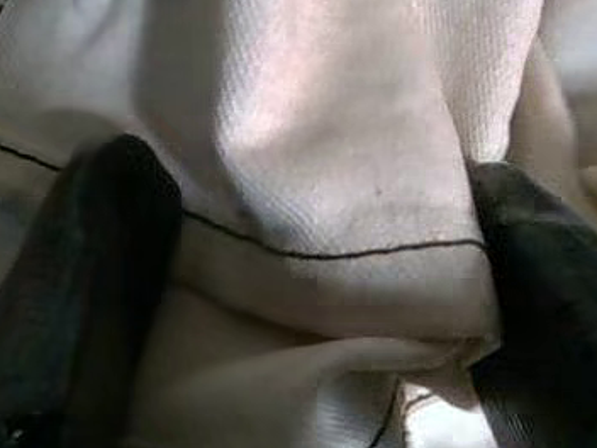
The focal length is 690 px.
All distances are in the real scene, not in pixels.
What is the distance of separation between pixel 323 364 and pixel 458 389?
0.019 m

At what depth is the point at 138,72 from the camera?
0.096m

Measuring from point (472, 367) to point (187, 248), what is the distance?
3.8cm

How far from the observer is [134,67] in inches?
3.79

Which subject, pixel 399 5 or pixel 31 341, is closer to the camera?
pixel 31 341

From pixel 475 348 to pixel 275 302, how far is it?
2.3 centimetres

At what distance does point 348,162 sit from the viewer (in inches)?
3.16

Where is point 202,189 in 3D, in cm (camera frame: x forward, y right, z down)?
(9.0, -1.3, -0.5)

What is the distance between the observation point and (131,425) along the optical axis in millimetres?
78

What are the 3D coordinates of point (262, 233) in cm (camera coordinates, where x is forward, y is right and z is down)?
(8.1, -0.4, 0.1)

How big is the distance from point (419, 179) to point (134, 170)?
0.112ft

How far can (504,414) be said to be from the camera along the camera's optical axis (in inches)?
3.14

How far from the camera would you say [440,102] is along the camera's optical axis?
0.286ft

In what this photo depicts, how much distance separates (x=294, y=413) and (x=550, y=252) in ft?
0.102

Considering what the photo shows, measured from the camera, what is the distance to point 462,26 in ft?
0.320

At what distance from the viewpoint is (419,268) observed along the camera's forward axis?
0.077 metres

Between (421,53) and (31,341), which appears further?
(421,53)

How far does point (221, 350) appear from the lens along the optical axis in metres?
0.083

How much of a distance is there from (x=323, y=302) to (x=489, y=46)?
4.6 centimetres

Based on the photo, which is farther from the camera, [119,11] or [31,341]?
[119,11]

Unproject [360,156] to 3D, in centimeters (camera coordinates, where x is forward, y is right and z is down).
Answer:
(8.1, 0.7, -0.8)
